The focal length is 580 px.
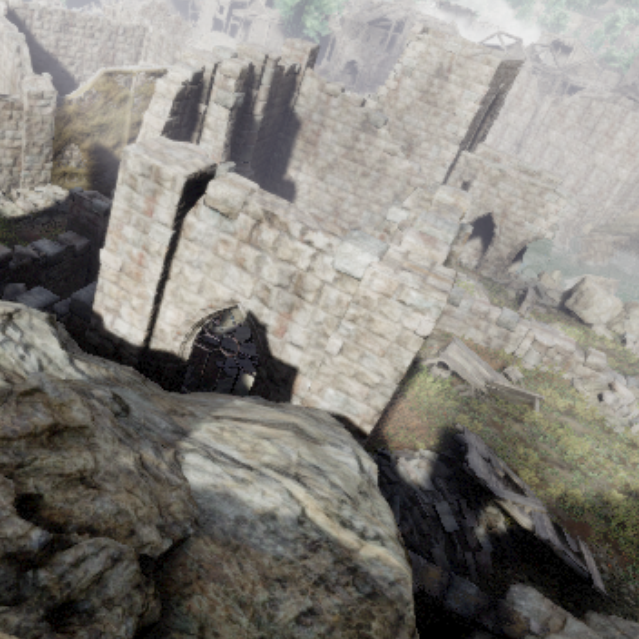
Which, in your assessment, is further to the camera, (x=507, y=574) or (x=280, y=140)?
(x=280, y=140)

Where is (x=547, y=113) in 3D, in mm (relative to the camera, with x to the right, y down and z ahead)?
(20233, -18917, 57673)

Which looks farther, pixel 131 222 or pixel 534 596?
pixel 534 596

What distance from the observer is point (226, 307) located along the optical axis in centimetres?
1079

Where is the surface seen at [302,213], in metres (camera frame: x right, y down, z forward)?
(-0.36, -1.84, 10.14)

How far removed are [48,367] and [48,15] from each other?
31722mm

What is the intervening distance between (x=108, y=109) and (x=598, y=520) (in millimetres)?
24220

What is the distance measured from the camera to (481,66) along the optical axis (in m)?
29.5

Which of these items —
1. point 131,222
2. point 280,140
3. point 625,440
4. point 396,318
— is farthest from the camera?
point 280,140

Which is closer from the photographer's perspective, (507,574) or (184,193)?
(184,193)

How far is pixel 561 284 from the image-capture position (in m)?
42.0

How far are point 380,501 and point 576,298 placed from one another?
87.1 feet

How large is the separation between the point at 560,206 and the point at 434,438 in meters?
17.8

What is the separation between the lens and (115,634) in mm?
3342

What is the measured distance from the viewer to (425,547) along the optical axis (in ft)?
47.6

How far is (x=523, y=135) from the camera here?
5951cm

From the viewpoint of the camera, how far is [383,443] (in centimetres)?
1773

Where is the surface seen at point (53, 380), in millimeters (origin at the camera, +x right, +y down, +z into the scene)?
(-2108, 478, 4306)

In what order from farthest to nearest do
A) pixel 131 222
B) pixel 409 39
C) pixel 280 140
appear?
pixel 409 39 → pixel 280 140 → pixel 131 222

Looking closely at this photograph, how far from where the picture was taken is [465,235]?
14.5 meters

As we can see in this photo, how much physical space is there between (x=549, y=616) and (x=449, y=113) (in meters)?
24.5

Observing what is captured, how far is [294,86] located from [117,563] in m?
27.1

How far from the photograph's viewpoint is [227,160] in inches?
826
